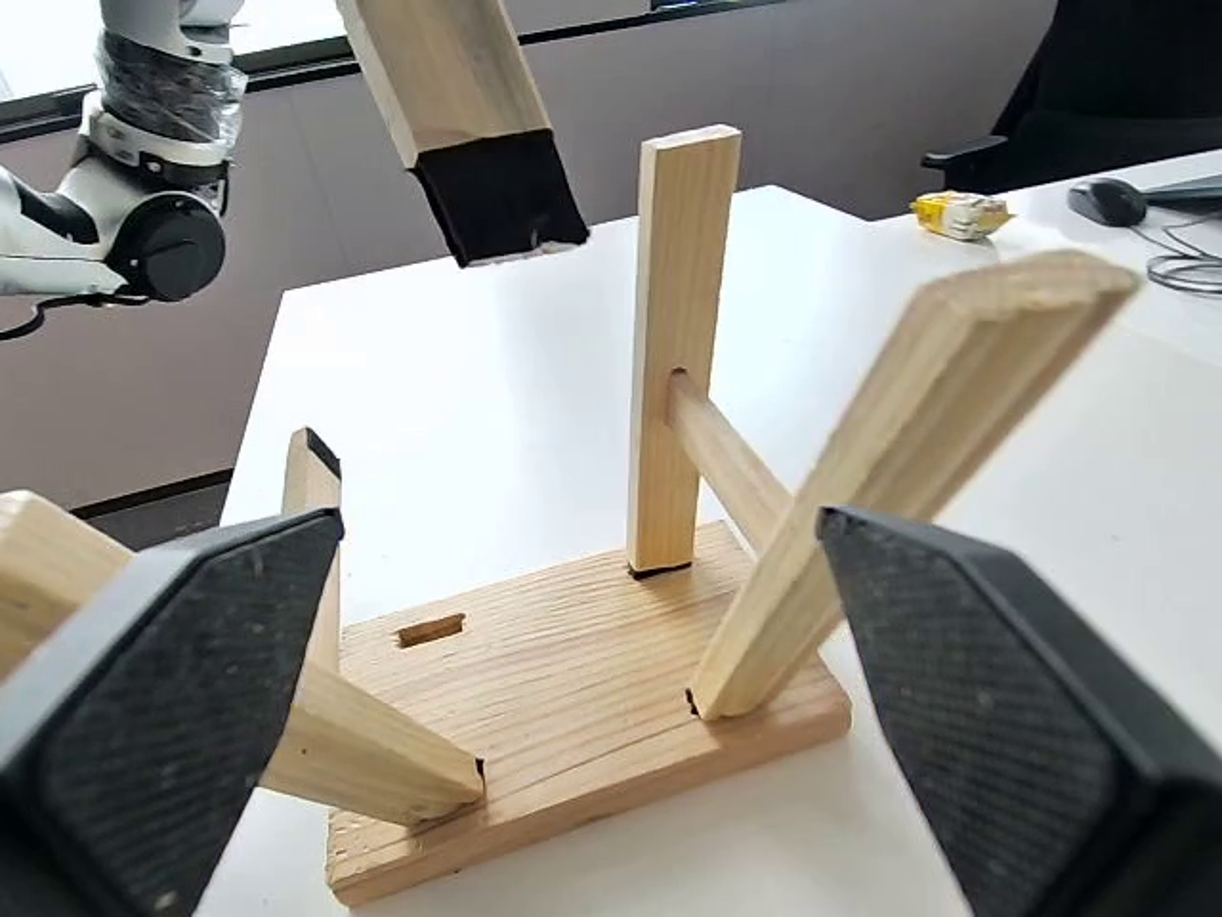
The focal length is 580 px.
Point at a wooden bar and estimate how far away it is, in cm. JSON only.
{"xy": [676, 172], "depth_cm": 20.1}
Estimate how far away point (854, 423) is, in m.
0.13
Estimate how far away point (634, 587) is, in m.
0.31
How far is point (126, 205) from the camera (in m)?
0.37
